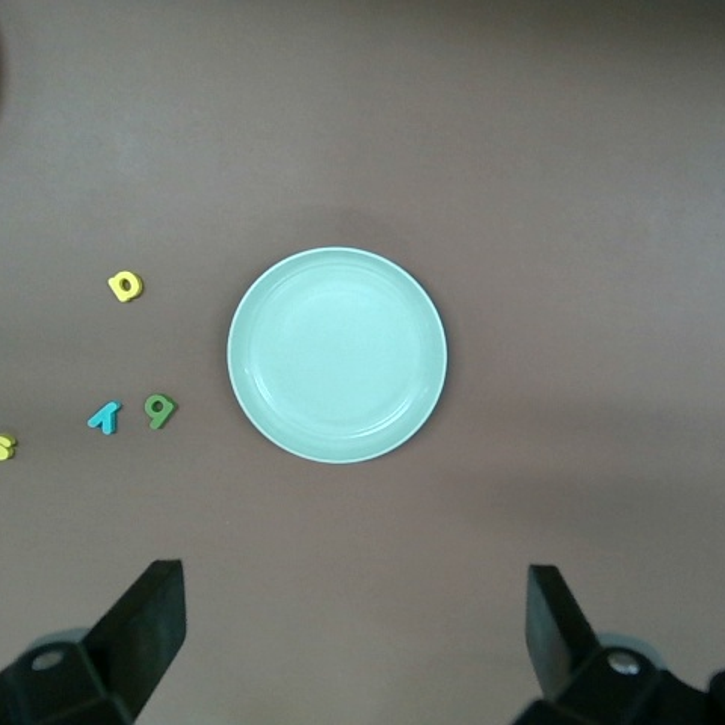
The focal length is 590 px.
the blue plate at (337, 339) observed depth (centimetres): 55
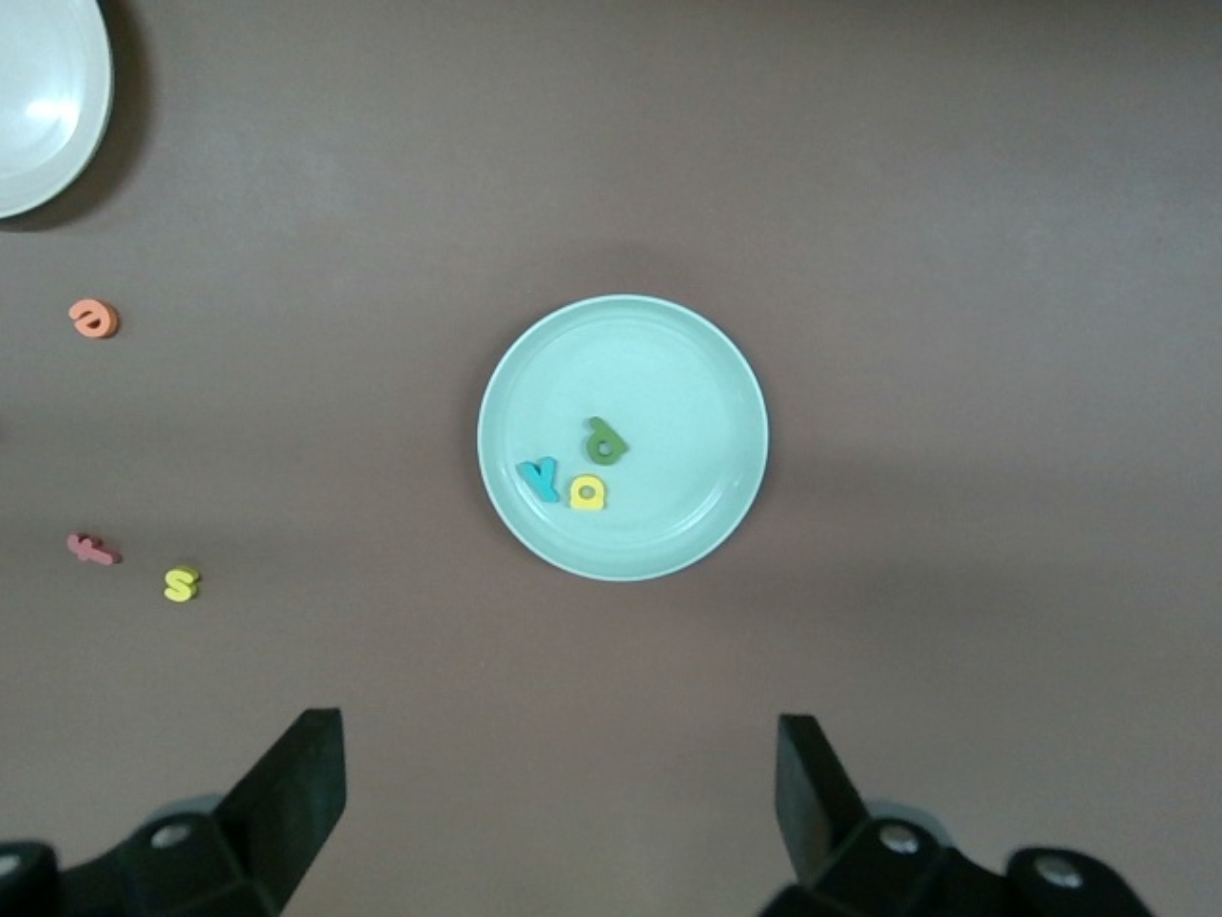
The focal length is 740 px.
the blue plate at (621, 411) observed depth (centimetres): 52
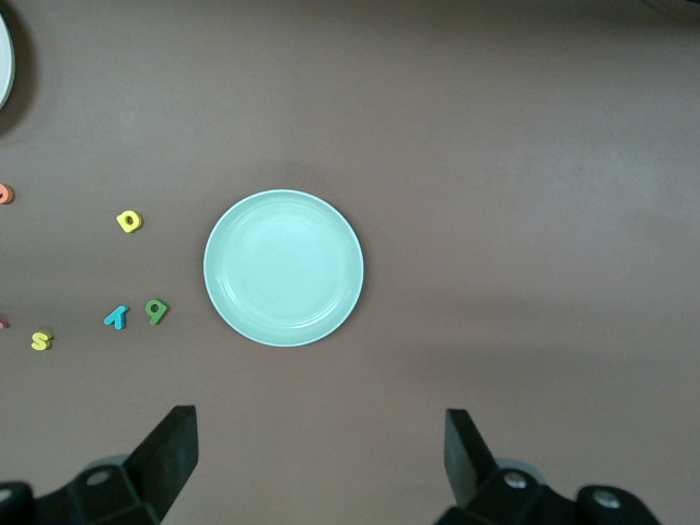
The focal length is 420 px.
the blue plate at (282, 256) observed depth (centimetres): 55
